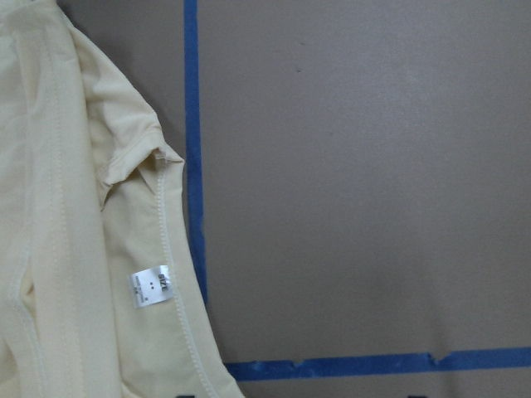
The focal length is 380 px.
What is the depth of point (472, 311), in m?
0.21
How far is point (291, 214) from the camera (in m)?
0.23
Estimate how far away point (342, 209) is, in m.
0.23
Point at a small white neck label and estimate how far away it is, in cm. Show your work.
Pixel: (153, 287)
Opposite edges: (133, 290), (170, 282)
Size in pixels = sqrt((170 - 133)**2 + (290 - 282)**2) = 38 px
Physical size ~ 2.3 cm
Depth = focal length * physical size / size in pixels = 380 * 2.3 / 38 = 23.0 cm
